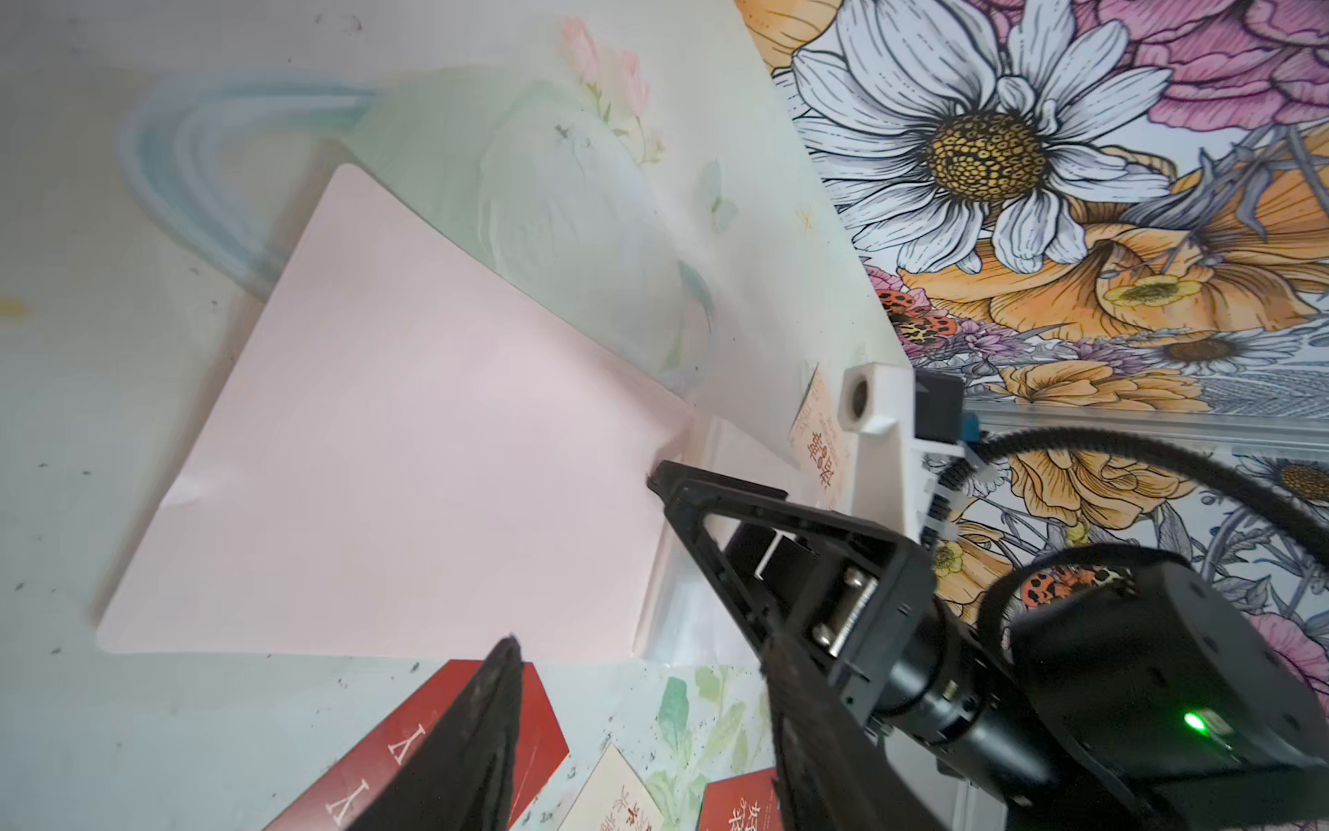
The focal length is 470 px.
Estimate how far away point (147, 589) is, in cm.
12.6
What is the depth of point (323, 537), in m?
0.15
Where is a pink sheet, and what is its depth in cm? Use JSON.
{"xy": [408, 503], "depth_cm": 17.5}
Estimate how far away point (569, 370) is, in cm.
23.1
